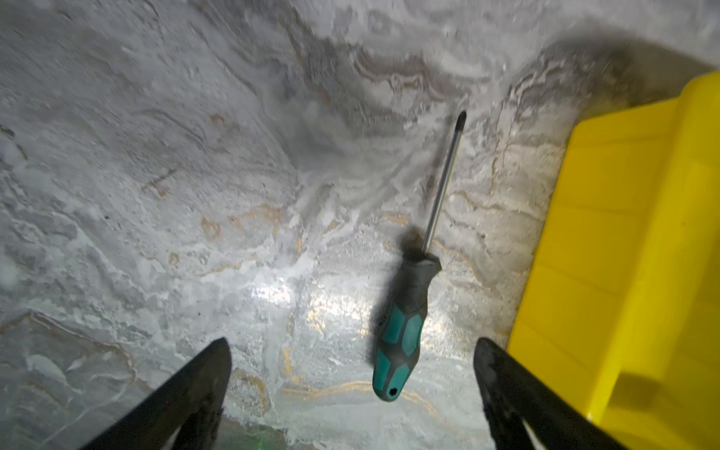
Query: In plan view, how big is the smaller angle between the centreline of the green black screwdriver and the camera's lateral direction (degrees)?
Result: approx. 74°
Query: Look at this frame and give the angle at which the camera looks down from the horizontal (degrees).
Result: approx. 78°
